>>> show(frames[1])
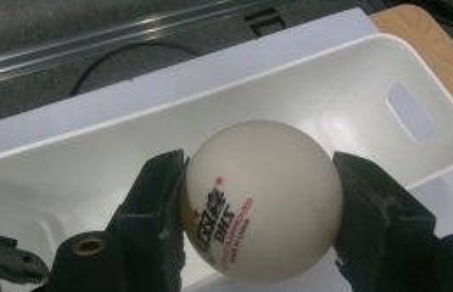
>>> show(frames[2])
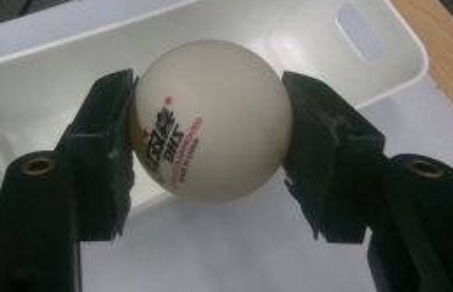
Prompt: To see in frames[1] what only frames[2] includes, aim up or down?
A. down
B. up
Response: A

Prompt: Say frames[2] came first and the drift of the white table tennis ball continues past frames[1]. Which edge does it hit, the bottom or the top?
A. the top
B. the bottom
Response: B

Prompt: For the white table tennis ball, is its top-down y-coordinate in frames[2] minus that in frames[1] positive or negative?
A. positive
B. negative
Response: B

